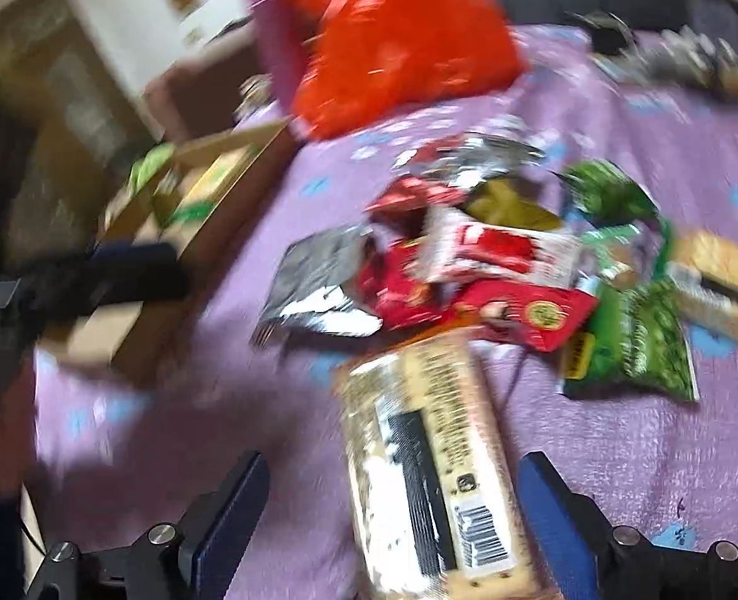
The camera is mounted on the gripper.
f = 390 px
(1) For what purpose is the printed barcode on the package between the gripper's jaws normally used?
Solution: A barcode is normally scanned to identify a product, for example at a shop checkout.
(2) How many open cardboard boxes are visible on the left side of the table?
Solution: There is one open cardboard box on the left side of the table.
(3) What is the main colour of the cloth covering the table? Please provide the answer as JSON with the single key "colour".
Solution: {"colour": "purple"}
(4) checking depth order, point (586, 594) or the spot near (435, 483) nearer the camera?
Solution: Point (586, 594) is closer.
